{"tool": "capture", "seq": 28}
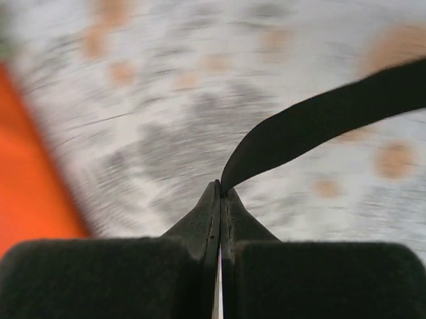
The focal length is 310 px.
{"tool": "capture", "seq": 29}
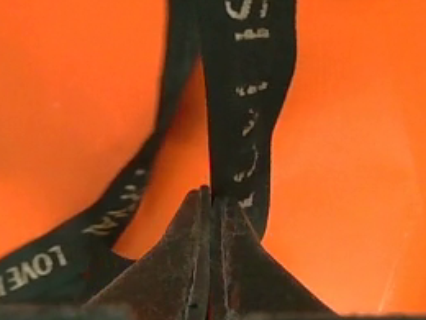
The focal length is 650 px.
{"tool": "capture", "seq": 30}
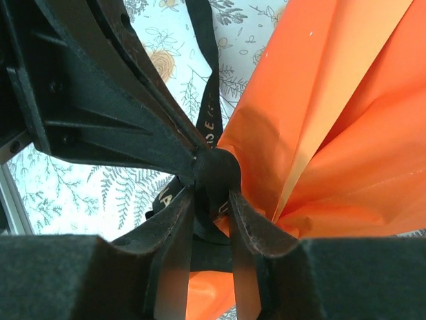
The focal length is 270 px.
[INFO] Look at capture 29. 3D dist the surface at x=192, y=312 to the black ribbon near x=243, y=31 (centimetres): 7.8
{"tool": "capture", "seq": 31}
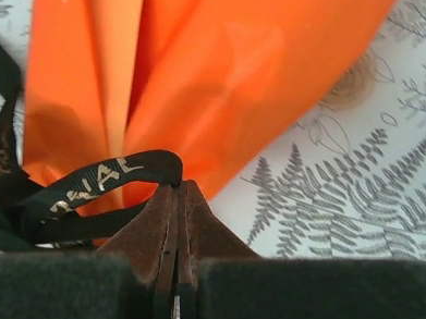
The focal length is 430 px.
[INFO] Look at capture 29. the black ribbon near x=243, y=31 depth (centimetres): 14.3
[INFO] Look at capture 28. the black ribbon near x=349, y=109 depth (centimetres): 18.3
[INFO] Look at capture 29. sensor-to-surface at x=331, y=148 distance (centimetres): 22.2
